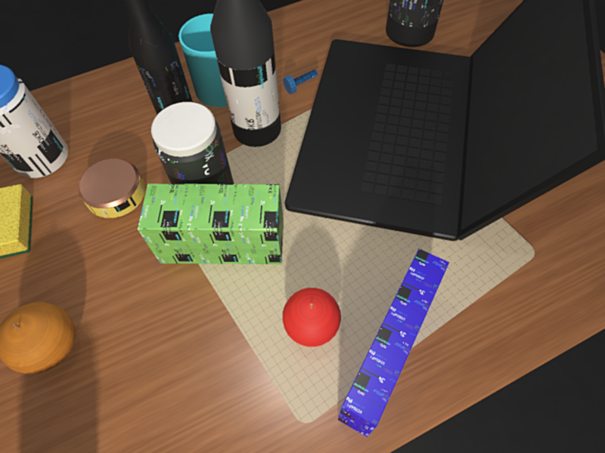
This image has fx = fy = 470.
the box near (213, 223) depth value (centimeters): 54.3
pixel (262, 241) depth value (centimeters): 56.4
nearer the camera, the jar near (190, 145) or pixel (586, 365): jar near (190, 145)
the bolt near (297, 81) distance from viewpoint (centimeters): 76.4
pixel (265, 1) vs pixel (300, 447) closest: pixel (300, 447)
